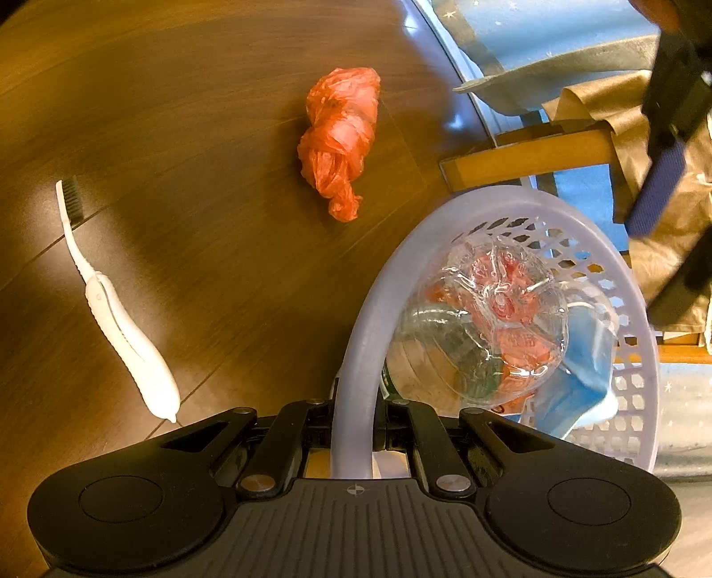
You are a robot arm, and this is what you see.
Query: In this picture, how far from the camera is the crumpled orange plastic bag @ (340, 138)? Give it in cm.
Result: 24.3 centimeters
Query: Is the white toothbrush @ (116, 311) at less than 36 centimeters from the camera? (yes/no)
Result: yes
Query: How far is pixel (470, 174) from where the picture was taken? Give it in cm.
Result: 44.1 centimeters
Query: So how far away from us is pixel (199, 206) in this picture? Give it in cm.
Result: 22.0 centimeters
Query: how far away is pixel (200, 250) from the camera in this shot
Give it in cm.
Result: 22.1 centimeters
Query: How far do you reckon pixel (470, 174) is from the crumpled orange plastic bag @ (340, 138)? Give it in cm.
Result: 27.6 centimeters
